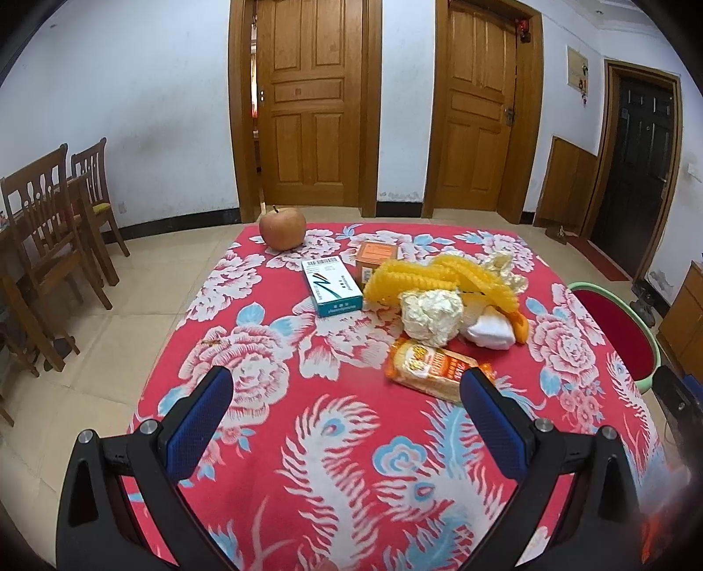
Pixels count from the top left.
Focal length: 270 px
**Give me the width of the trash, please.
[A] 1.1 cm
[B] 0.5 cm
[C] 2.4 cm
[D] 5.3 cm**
[D] 5.3 cm

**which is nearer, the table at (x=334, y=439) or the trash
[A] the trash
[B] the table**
[B] the table

